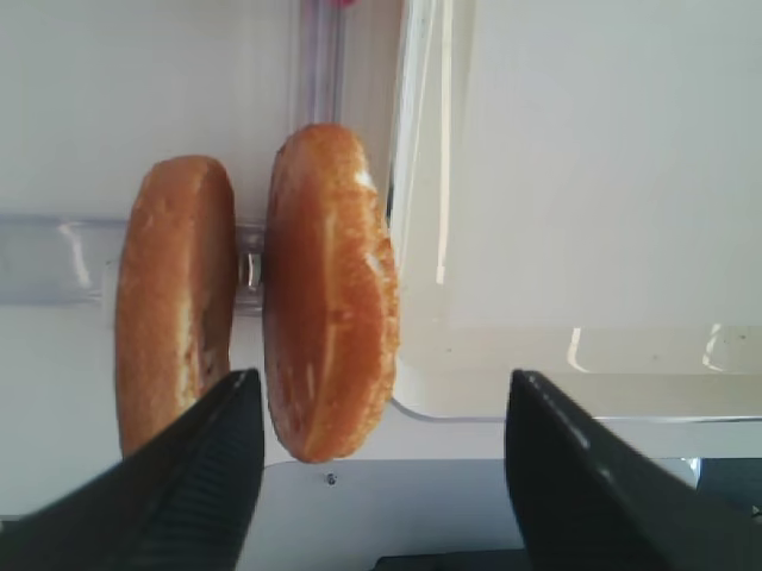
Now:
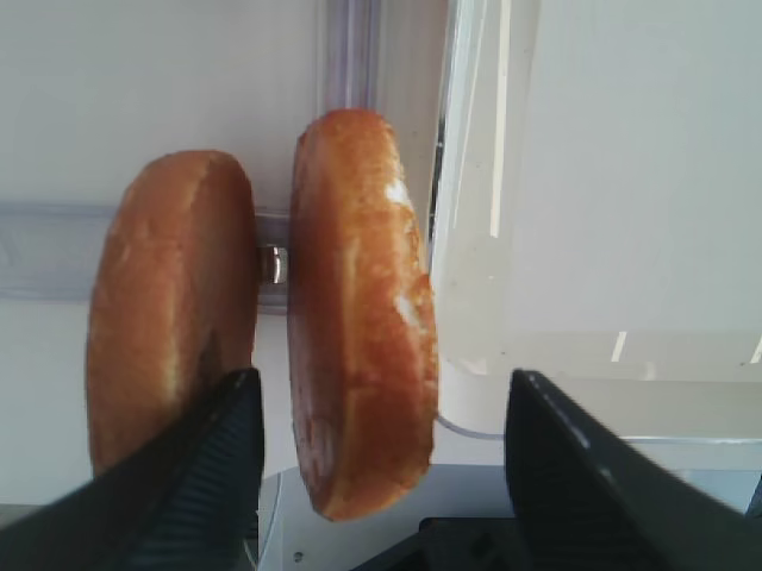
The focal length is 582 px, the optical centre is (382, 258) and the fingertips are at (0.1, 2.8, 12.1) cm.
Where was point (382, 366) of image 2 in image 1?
[355, 305]
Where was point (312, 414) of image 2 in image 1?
[292, 372]
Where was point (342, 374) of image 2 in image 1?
[323, 314]
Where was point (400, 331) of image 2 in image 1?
[369, 278]
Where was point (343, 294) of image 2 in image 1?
[324, 252]
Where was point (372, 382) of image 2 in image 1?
[347, 319]
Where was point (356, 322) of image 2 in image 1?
[334, 273]
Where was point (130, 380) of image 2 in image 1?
[153, 318]
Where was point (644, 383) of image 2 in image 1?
[584, 375]
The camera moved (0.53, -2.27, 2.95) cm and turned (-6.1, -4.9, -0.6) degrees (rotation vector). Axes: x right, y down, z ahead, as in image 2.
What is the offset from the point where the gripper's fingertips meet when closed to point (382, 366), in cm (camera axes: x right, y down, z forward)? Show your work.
Same point in image 1: (355, 305)
Lens distortion: small
With the camera's turn undone = (355, 305) rotated by (6.1, 4.9, 0.6) degrees = (405, 243)
Shift in y = 243 - 366 = -123 px
Pixels from centre = 243 - 258 = -15 px
Depth = (focal length · move down - pixels from centre · move ahead) / shift = (582 · (-2.27) - (-15) · 2.95) / (-123) = (-1321.14 - (-44.25)) / (-123) = -1276.89 / (-123) = 10.4 cm
Right of the camera = (x - centre x) · depth / focal length = (382 - 382) · 10.4 / 582 = 0.0 cm
Down from the camera = (y - centre y) · depth / focal length = (366 - 258) · 10.4 / 582 = 1.9 cm
Offset = (right, down, depth) - fingertips = (0.0, 1.9, 10.4) - (0.1, 2.8, 12.1) = (-0.1, -0.9, -1.7) cm
Would closing now pinch that exact spot? maybe
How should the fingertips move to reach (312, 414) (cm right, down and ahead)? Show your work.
Same point in image 1: (292, 372)
Lens distortion: small
With the camera's turn undone = (292, 372) rotated by (6.1, 4.9, 0.6) degrees = (343, 307)
Shift in y = 307 - 414 = -107 px
Pixels from centre = 307 - 258 = 49 px
Depth = (focal length · move down - pixels from centre · move ahead) / shift = (582 · (-2.27) - 49 · 2.95) / (-107) = (-1321.14 - 144.55) / (-107) = -1465.69 / (-107) = 13.7 cm
Right of the camera = (x - centre x) · depth / focal length = (312 - 382) · 13.7 / 582 = -1.6 cm
Down from the camera = (y - centre y) · depth / focal length = (414 - 258) · 13.7 / 582 = 3.7 cm
Offset = (right, down, depth) - fingertips = (-1.6, 3.7, 13.7) - (0.1, 2.8, 12.1) = (-1.7, 0.9, 1.6) cm
Would closing now pinch that exact spot? maybe
